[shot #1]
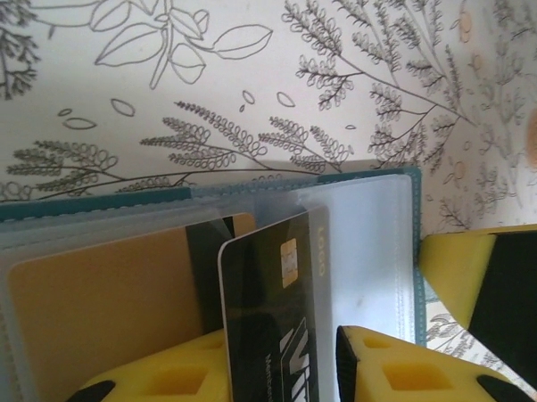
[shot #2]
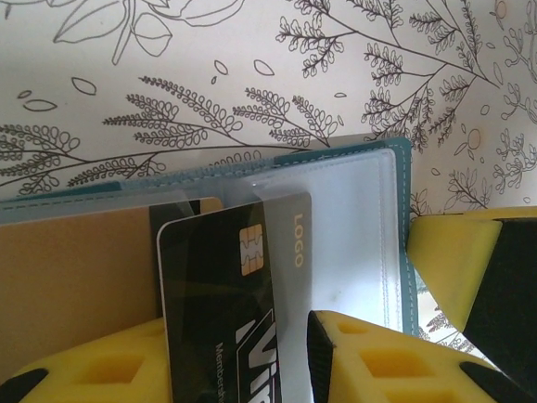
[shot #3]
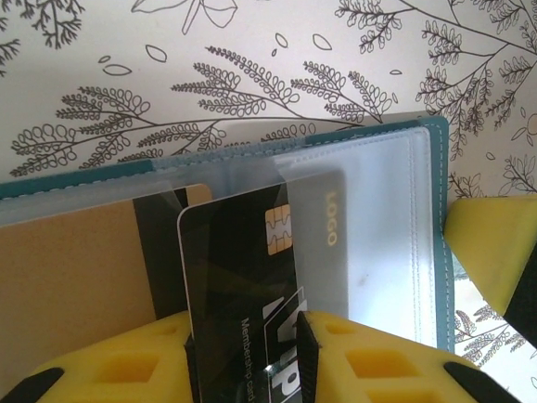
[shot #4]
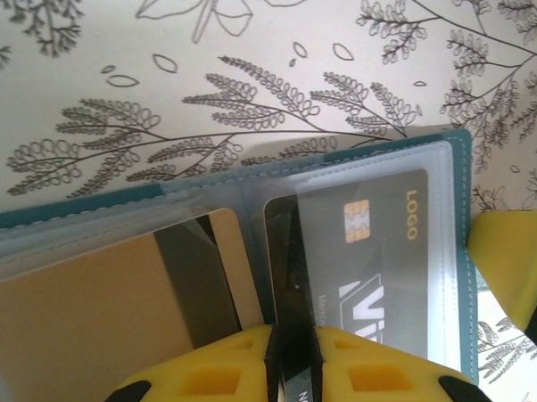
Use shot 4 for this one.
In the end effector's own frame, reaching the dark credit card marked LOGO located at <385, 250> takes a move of 2.7 cm to the right, 1.8 cm up and 1.9 cm forward.
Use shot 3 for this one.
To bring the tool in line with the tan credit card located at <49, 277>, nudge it left.
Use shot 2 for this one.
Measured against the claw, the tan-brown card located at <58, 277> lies left.
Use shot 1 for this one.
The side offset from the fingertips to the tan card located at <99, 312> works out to 4.3 cm to the left.
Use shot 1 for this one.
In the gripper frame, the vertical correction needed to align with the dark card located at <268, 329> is 1.4 cm up.
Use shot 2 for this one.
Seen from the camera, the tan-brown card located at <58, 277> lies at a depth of 7.2 cm.
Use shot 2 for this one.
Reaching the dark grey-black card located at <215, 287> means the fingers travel 0.8 cm to the left, 2.3 cm up and 1.2 cm back.
